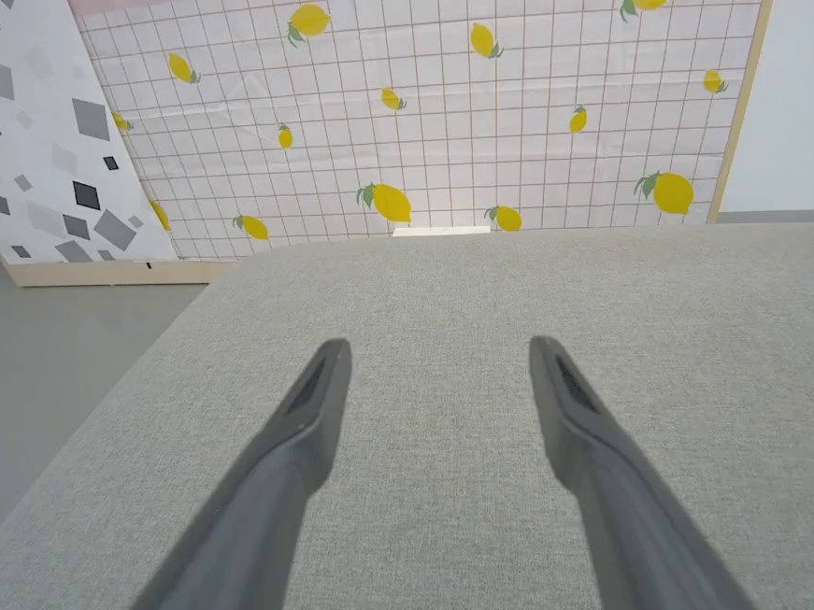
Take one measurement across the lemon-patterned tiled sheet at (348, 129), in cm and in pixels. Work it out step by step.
True size ≈ 123.2 cm
Edges: (123, 129), (730, 129)
Size in pixels = 730 - 123 = 607 px
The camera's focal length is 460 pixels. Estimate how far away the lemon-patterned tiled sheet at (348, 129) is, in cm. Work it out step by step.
Depth = focal length · true size / size in pixels = 460 · 123.2 / 607 = 93.4 cm
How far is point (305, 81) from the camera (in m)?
0.871
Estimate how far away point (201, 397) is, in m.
0.327
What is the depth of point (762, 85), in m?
0.940
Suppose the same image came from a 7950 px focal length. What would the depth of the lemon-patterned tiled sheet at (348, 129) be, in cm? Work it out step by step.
Depth = focal length · true size / size in pixels = 7950 · 123.2 / 607 = 1613.6 cm
